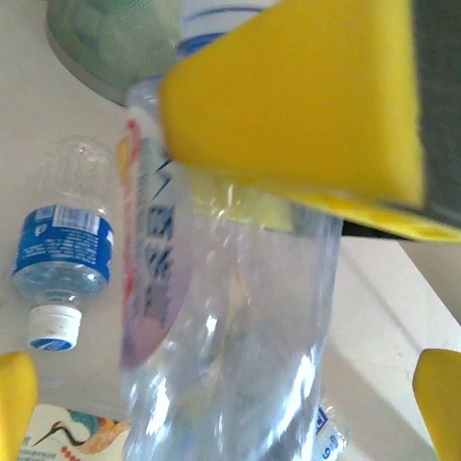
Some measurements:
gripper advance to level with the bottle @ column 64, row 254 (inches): 6
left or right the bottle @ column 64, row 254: left
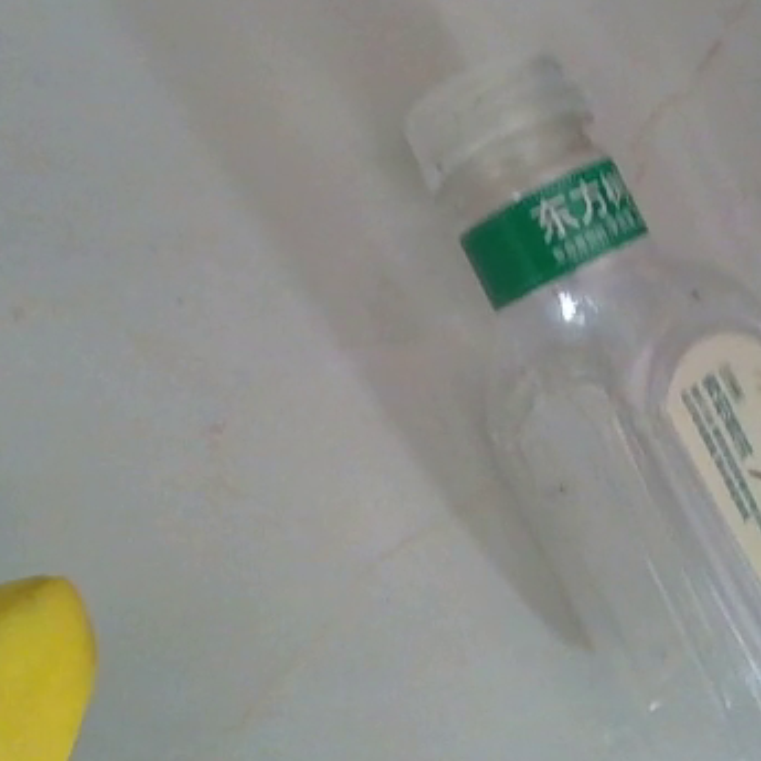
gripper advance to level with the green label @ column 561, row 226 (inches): 4
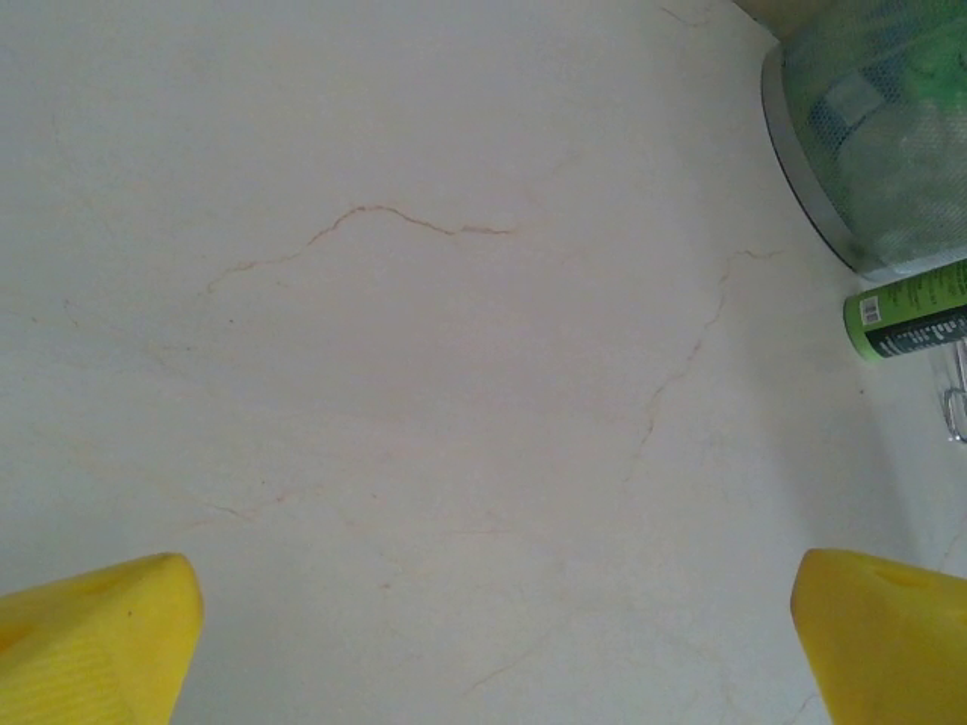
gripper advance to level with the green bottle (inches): 11
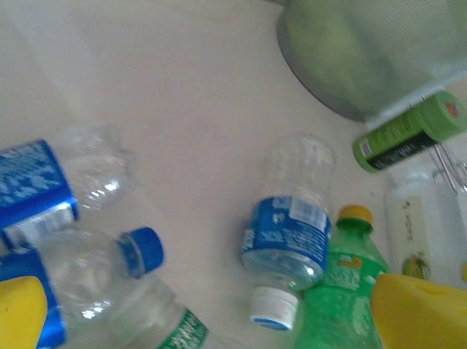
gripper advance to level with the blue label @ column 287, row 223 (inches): 5
